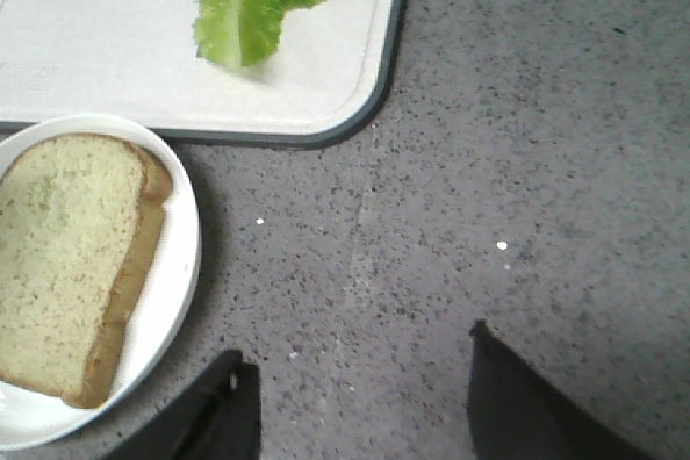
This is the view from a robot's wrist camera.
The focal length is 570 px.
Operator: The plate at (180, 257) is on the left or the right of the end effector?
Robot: Left
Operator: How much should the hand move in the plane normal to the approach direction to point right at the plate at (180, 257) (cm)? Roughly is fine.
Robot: 9 centimeters to the left, 5 centimeters down
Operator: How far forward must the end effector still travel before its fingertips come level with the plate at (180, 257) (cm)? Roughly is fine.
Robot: Approximately 18 centimeters
